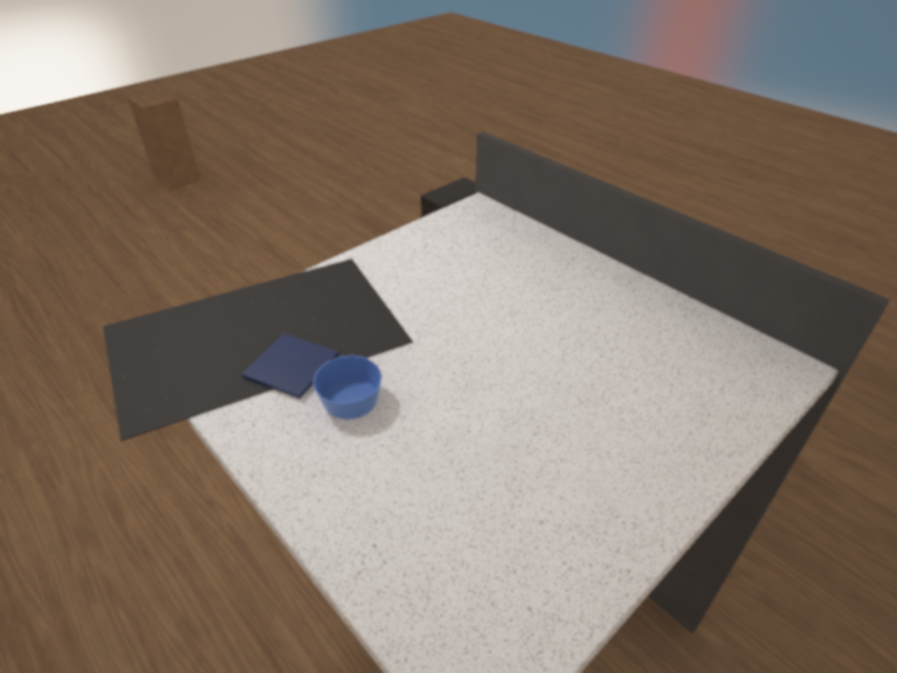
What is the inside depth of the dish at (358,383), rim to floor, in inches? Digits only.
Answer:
1.5
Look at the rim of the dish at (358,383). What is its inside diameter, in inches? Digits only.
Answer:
3.8
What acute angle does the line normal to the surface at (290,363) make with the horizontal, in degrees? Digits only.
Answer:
90
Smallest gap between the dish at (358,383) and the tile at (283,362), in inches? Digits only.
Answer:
0.9
